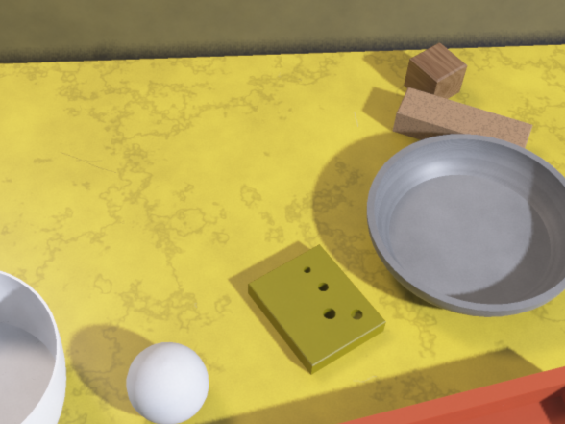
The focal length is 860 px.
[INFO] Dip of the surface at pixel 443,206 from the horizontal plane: 0°
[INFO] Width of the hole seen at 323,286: 6 mm
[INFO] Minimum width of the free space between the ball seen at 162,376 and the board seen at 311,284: 52 mm
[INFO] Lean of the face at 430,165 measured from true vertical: 42°
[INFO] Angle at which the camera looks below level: 53°
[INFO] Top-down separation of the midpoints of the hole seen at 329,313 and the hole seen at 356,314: 15 mm
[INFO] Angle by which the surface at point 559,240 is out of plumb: 47°
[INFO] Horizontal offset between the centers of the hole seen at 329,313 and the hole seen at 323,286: 18 mm
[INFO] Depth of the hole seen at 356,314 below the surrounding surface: 3 mm
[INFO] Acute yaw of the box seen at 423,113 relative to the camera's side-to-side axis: 22°
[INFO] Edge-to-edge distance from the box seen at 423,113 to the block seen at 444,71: 4 mm
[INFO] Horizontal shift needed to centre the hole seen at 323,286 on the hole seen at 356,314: 25 mm
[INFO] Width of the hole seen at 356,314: 7 mm
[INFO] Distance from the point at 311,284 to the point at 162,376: 113 mm
